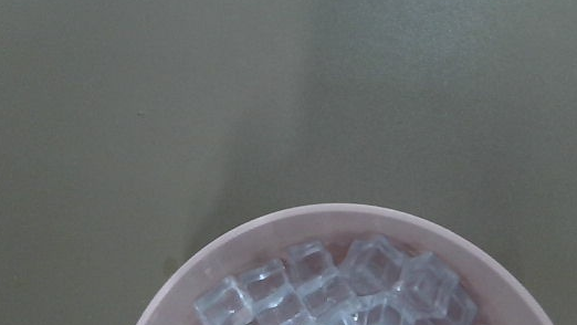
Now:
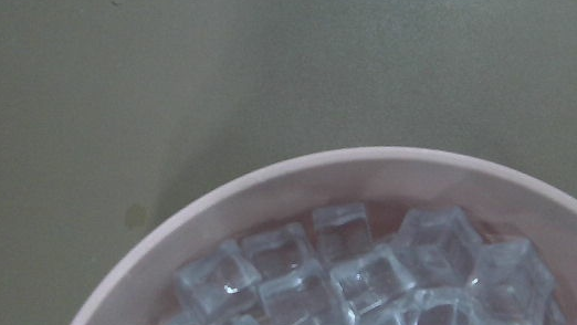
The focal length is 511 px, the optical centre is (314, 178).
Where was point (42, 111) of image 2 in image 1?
[97, 196]
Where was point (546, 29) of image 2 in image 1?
[460, 85]
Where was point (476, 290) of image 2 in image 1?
[402, 291]
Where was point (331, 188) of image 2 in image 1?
[289, 233]
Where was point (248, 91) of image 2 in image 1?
[241, 163]
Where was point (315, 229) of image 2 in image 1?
[289, 262]
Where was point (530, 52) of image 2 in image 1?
[449, 105]
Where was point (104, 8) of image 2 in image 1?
[132, 116]
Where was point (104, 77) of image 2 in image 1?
[138, 167]
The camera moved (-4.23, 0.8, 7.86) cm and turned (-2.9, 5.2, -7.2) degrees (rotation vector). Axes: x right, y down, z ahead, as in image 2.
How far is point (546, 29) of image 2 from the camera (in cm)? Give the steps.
Match in image 1: (460, 85)
Lens distortion: small
With the camera's turn undone = (460, 85) rotated by (2.9, -5.2, 7.2) degrees = (424, 76)
Parallax in x = 424 - 546 = -122 px
Pixels from centre = 424 - 314 = 110 px
Depth = (focal length * move right - pixels from centre * move ahead) / parallax = (511 * (-4.23) - 110 * 7.86) / (-122) = (-2161.53 - 864.6) / (-122) = -3026.13 / (-122) = 24.8 cm
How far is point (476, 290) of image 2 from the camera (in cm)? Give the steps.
Match in image 1: (402, 291)
Lens distortion: small
With the camera's turn undone = (402, 291) rotated by (2.9, -5.2, 7.2) degrees = (341, 270)
Parallax in x = 341 - 476 = -135 px
Pixels from centre = 341 - 314 = 27 px
Depth = (focal length * move right - pixels from centre * move ahead) / parallax = (511 * (-4.23) - 27 * 7.86) / (-135) = (-2161.53 - 212.22) / (-135) = -2373.75 / (-135) = 17.6 cm
